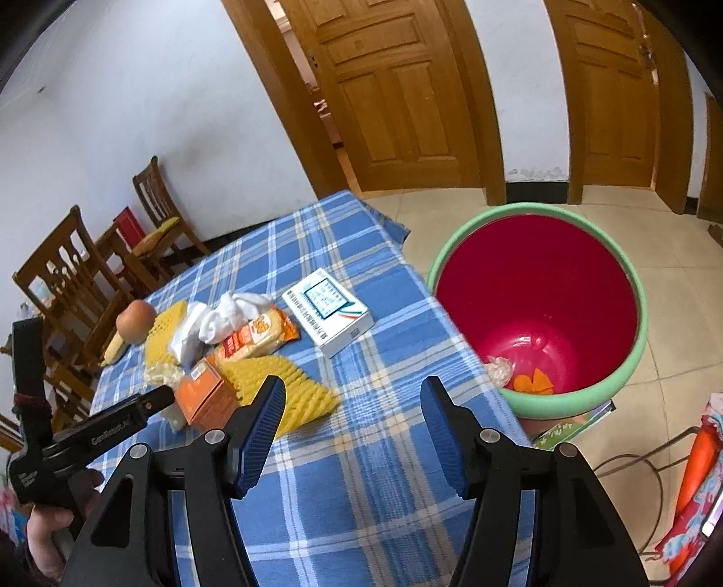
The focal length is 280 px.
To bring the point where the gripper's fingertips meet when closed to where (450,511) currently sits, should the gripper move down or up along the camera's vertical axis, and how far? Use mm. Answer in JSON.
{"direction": "down", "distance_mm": 77}

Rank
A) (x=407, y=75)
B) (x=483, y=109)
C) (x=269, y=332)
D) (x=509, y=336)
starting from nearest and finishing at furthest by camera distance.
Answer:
(x=269, y=332) → (x=509, y=336) → (x=483, y=109) → (x=407, y=75)

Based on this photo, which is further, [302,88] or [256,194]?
[256,194]

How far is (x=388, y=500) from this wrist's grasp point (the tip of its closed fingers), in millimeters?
80

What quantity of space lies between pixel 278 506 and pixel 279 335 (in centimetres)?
14.5

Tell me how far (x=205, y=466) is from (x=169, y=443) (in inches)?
9.12

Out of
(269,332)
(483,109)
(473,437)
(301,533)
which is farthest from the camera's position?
(483,109)

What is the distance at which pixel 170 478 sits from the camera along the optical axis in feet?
0.188

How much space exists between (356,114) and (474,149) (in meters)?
0.682

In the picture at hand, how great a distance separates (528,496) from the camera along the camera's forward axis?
0.353 ft

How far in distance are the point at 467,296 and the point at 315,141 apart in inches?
50.17

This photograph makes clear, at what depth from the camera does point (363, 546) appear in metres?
0.120

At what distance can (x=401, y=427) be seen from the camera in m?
0.168

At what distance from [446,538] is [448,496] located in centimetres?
2.7

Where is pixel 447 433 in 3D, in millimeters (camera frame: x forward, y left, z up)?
(80, -30, -40)

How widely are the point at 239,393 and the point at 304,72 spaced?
5.935 feet

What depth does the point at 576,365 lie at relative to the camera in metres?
0.333

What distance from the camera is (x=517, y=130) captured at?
0.879 metres

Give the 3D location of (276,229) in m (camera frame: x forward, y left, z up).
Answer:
(0.442, 0.131, 0.134)

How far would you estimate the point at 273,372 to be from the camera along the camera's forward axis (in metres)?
0.197

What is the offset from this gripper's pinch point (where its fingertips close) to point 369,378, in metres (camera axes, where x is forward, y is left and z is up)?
(0.071, -0.010, -0.014)

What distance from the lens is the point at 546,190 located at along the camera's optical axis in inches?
40.84

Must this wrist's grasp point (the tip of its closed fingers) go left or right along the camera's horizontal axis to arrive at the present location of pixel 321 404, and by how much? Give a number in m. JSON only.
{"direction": "left", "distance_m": 0.024}

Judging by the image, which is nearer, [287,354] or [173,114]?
[287,354]

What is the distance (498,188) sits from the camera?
3.704ft

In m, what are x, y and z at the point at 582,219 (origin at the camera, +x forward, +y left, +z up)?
(0.228, -0.260, 0.103)

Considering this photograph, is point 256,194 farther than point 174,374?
Yes
